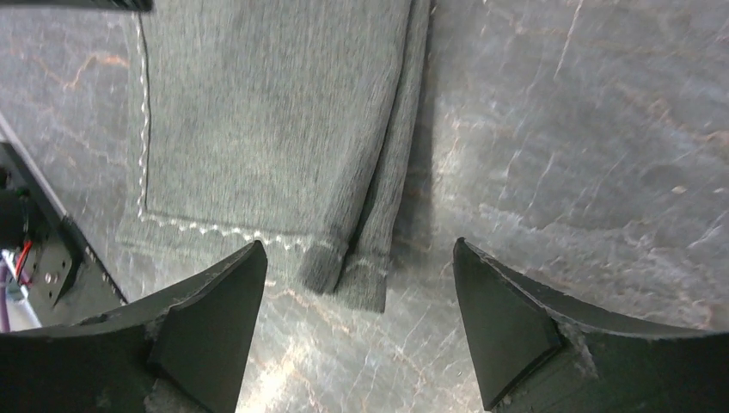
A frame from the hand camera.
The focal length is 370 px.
**Question:** please estimate depth for the cloth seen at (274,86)
No need to be exact. Say it as you would aloud.
**Answer:** twenty-four centimetres

**Question:** For alignment with the cloth, would you move the gripper left or right?
**Answer:** left

